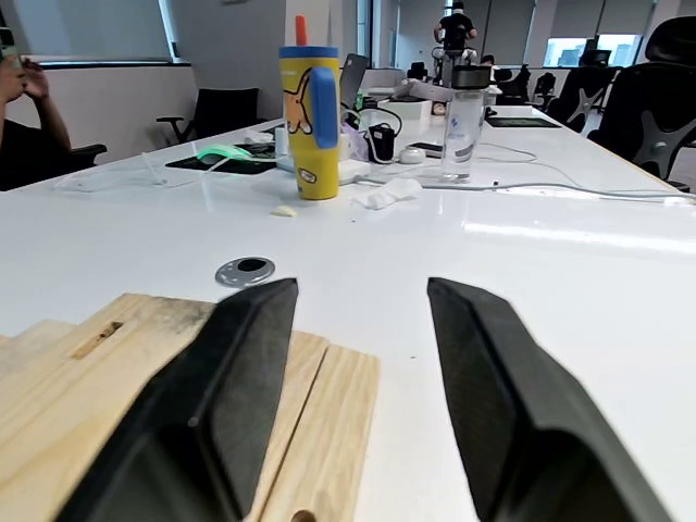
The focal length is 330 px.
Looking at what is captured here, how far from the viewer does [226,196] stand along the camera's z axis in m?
0.56

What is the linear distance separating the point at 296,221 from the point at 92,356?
0.993 ft

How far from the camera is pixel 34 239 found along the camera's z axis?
410 millimetres

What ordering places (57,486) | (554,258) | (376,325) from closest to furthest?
(57,486)
(376,325)
(554,258)

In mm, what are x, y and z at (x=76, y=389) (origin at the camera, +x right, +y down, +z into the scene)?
(-152, 62, 181)

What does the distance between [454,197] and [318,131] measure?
0.24 meters

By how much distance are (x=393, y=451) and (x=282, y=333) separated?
12.2cm

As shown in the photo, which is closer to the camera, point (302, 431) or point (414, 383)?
point (302, 431)

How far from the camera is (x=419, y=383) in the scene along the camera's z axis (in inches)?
8.39

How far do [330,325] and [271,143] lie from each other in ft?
2.54

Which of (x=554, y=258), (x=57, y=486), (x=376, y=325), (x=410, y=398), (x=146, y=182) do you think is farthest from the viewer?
(x=146, y=182)

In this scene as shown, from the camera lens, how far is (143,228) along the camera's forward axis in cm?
43.8

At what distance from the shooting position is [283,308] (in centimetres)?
9.0

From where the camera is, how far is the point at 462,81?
1.773 ft

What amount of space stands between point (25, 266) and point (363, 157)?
0.62 m

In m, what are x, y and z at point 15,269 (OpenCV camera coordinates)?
(-0.359, -0.008, 0.347)

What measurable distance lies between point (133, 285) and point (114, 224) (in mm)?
193

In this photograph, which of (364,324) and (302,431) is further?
(364,324)

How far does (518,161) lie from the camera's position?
0.74 meters

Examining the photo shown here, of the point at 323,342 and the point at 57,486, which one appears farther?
the point at 323,342

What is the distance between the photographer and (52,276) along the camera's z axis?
332 mm

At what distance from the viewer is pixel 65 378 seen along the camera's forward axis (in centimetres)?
18.7

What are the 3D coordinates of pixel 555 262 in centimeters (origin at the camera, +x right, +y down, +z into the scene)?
(21.6, -1.5, 35.3)
